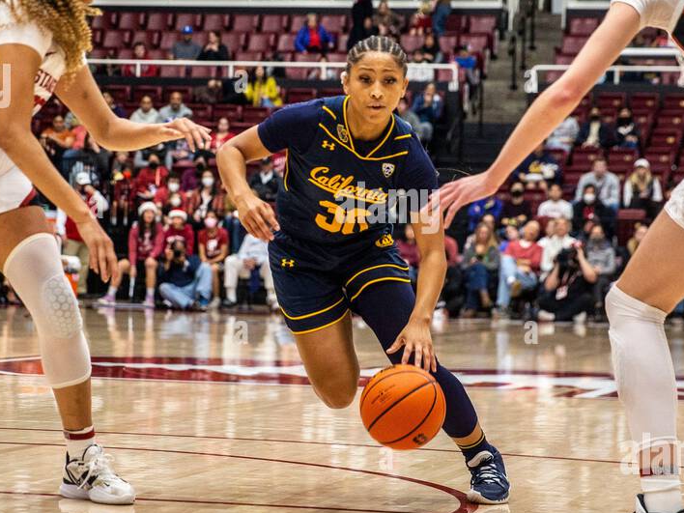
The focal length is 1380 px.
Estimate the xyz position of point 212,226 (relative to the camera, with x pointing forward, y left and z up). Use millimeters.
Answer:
(16575, 1551, 358)

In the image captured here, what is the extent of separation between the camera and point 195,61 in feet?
67.3

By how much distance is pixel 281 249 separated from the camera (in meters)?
5.14

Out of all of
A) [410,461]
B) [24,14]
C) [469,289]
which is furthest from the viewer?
[469,289]

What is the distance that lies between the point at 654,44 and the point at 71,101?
17060mm

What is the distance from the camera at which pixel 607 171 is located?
17.1m

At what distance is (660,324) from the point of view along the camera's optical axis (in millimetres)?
3736

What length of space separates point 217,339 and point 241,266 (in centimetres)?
461

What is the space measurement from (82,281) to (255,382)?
29.5ft

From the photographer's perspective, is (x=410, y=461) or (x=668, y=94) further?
(x=668, y=94)

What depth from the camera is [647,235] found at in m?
3.82

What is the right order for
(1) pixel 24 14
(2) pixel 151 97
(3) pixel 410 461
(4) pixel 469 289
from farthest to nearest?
(2) pixel 151 97, (4) pixel 469 289, (3) pixel 410 461, (1) pixel 24 14

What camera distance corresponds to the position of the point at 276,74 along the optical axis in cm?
2158

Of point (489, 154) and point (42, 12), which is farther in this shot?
point (489, 154)

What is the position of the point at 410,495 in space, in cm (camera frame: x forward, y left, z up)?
(482, -24, -83)

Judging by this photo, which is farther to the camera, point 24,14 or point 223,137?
point 223,137

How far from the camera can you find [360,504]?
4585 millimetres

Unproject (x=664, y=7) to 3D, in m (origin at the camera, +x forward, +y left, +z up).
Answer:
(3.66, -0.86, 0.67)

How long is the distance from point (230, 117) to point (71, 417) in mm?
14685

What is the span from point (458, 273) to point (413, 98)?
3664 mm

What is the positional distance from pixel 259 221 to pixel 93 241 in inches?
21.1

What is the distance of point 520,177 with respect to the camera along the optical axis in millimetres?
17355

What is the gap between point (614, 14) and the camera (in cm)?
364
